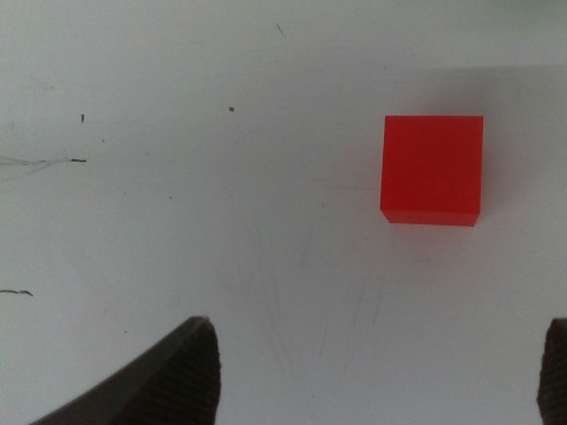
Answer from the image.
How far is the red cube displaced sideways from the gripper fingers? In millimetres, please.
Relative to the jaws, the side-to-side position of the red cube is 33 mm to the right.
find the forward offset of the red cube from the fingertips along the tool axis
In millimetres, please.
The red cube lies ahead of the gripper tips, along the gripper axis, by 158 mm.
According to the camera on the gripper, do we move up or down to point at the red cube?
Aiming the end effector at the red cube requires, in the camera image, a move up.
